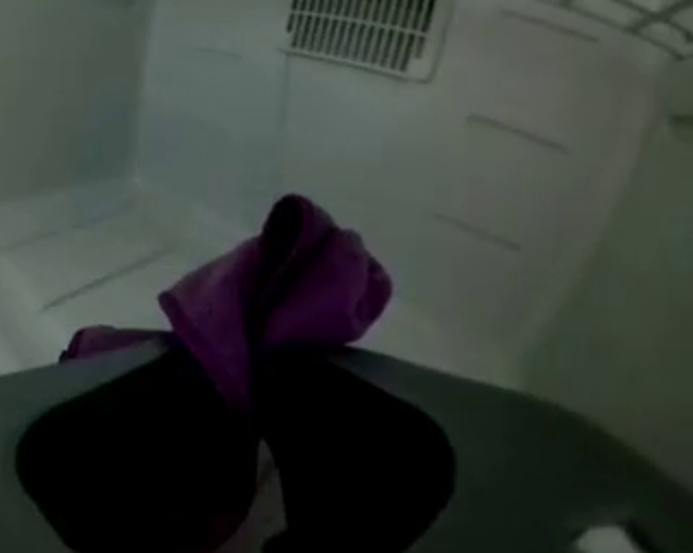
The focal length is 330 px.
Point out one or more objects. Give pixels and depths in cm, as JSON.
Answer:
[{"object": "purple cloth", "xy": [288, 277], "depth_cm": 9.4}, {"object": "slotted vent", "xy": [362, 20], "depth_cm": 15.3}]

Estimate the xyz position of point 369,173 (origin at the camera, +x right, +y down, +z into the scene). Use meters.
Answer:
(0.015, -0.060, 0.193)

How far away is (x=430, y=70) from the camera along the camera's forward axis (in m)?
0.159

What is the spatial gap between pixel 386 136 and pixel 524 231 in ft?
0.305

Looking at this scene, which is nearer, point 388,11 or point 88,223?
point 388,11

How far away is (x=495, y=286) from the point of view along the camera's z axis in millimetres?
200

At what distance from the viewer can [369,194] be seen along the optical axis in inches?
7.81

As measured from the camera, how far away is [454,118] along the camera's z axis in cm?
16.8

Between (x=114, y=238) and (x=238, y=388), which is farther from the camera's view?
(x=114, y=238)

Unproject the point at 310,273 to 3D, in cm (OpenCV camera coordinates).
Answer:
(-1.0, -0.1, 9.7)

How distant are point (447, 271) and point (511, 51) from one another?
0.125 m

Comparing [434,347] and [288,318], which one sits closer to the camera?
[288,318]

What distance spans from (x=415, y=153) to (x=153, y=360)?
0.539 ft

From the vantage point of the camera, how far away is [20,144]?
13.7 centimetres

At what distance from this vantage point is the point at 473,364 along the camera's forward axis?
22.0cm

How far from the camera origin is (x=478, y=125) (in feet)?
0.546

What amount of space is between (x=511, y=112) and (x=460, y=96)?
0.090 feet

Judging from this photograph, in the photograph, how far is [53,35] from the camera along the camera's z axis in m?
0.115
